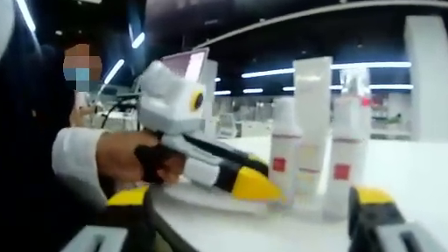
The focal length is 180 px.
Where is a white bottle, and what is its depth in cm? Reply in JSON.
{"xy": [287, 131], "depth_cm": 18.1}
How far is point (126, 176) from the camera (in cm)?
17.5
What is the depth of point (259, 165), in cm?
21.9
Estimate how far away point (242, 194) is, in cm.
16.5
